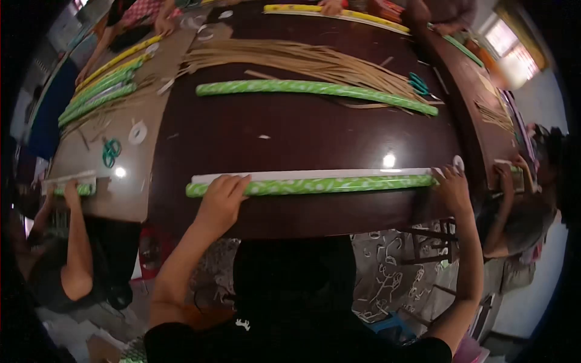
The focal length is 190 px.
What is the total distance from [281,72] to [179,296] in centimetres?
64.2

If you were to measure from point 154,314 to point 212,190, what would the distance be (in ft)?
0.910

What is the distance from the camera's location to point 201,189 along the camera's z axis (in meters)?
0.336

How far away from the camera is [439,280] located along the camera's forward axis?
41.31 inches

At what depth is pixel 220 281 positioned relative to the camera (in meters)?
0.949

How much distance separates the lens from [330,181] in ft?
1.155

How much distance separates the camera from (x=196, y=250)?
27.9cm

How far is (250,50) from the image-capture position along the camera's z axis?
423 millimetres

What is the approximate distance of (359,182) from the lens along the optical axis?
1.154 ft

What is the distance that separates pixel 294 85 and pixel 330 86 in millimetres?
88

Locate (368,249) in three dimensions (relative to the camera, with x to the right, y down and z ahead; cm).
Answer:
(51.7, 44.4, 109.1)

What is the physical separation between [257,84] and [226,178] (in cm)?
23.6

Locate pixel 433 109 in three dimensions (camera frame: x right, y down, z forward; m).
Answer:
(0.458, -0.231, 0.426)

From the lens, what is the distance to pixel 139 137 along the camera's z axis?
14.33 inches

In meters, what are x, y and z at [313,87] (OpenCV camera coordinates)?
(0.056, -0.226, 0.399)

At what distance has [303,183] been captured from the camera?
0.346 m

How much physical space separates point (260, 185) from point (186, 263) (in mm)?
201
